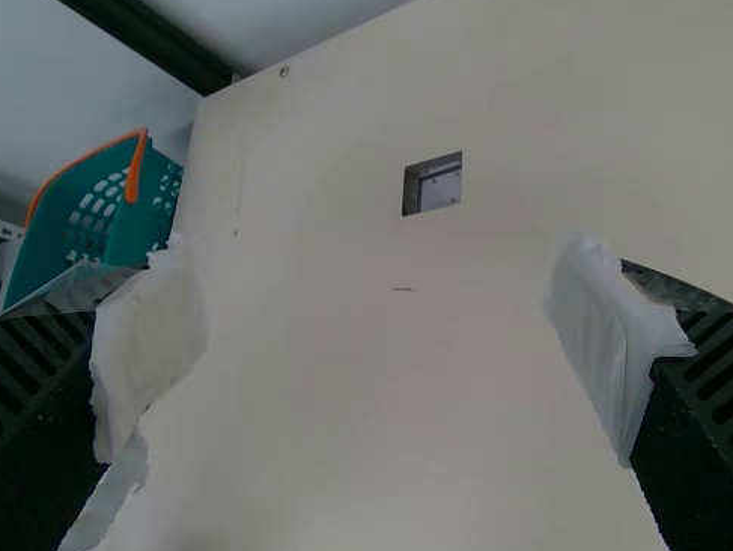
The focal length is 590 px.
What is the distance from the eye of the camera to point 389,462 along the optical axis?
1.553ft

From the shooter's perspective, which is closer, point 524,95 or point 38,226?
point 524,95

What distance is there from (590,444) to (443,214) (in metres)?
0.23

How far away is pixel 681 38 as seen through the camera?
0.42 meters

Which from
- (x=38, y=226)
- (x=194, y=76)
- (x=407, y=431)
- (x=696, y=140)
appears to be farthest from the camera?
(x=38, y=226)

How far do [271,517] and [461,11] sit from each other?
1.657ft

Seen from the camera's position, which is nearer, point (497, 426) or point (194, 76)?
point (497, 426)

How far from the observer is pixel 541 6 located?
50.9cm

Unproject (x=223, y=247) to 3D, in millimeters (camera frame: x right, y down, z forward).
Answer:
(-163, -32, 696)

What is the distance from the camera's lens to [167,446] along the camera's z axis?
65.4 cm

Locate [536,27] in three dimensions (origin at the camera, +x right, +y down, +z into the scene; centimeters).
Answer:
(14.9, -21.7, 50.6)

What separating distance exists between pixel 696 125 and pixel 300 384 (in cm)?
39.3

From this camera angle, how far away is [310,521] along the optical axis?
504 mm

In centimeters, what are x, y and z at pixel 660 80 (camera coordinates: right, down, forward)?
(21.8, -14.5, 42.2)

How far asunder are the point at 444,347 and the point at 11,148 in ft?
3.18

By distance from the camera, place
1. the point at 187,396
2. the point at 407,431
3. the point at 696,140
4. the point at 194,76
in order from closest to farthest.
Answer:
1. the point at 696,140
2. the point at 407,431
3. the point at 187,396
4. the point at 194,76

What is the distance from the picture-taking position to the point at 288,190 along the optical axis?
653 millimetres

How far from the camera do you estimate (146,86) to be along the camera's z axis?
0.88 m

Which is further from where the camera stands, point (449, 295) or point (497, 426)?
point (449, 295)

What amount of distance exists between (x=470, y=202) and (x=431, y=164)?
0.06 meters

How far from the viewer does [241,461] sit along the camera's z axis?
0.58 metres

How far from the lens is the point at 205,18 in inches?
29.48

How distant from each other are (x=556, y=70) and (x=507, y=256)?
6.48 inches
